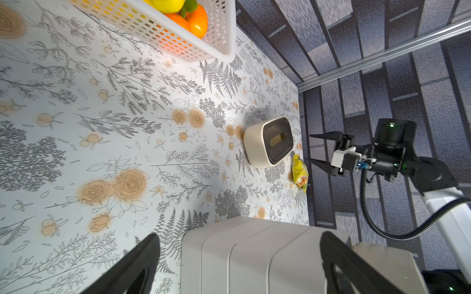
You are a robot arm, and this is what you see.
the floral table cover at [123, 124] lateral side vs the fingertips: left
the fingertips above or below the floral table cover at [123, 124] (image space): below
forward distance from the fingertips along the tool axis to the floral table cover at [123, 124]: 178 mm
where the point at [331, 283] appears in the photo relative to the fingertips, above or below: below
